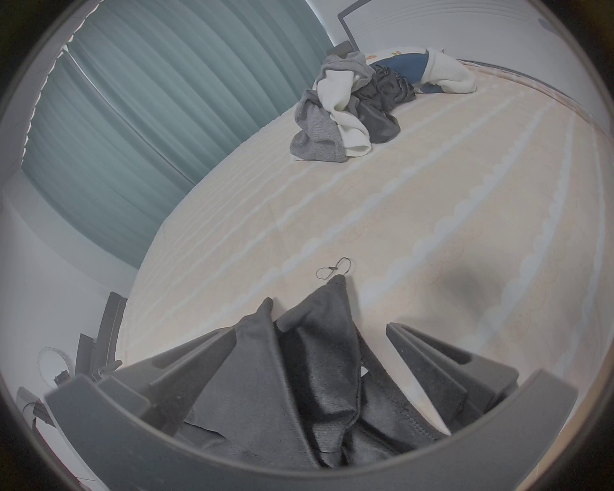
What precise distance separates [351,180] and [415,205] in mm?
92

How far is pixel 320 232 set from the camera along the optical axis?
0.609 ft

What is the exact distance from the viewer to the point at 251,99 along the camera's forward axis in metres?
1.005

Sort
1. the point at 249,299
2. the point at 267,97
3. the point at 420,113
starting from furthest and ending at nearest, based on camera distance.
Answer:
1. the point at 267,97
2. the point at 420,113
3. the point at 249,299

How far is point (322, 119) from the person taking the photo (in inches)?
9.25

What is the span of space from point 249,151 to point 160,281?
612 mm

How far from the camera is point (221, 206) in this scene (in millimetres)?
407

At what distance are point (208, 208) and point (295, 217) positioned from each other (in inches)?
15.56

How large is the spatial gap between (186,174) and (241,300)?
5.345 ft

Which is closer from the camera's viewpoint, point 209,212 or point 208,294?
point 208,294

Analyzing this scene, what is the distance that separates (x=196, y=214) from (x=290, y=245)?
1.732 feet

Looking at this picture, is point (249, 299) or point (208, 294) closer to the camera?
point (249, 299)

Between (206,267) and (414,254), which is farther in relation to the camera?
(206,267)

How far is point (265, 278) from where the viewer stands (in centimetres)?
19.0

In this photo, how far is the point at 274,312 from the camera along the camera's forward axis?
16.0cm

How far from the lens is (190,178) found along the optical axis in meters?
1.277

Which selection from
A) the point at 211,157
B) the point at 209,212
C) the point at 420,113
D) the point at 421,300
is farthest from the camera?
the point at 211,157

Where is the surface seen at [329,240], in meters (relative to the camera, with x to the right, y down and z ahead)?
(0.024, -0.005, 0.174)

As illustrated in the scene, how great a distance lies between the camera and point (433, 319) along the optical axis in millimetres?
92

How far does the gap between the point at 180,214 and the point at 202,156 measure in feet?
2.510

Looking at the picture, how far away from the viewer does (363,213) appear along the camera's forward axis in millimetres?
170

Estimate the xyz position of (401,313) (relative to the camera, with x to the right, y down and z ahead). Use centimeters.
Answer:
(6.9, 4.9, 10.6)

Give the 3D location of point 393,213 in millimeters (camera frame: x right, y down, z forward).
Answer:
(86, -32, 151)
